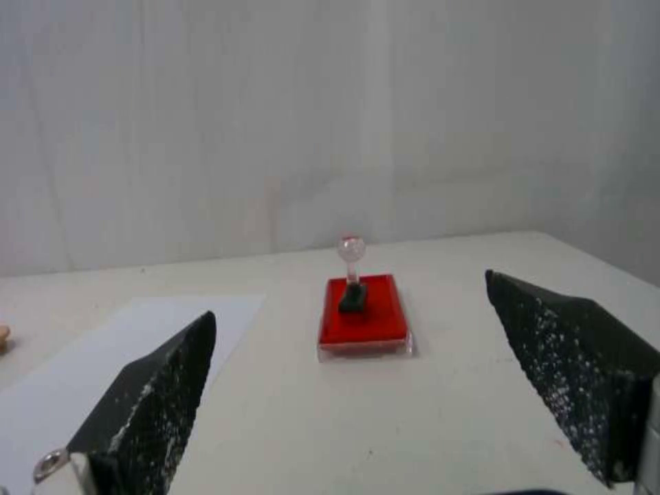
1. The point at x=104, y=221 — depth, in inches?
23.9 in
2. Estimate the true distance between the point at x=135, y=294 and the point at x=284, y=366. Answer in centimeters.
31.7 cm
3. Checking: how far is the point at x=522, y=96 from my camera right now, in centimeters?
52.0 cm
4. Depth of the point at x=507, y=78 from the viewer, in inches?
20.3 in
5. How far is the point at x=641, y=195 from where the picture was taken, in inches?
21.0 in
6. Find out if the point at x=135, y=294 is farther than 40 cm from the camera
Yes
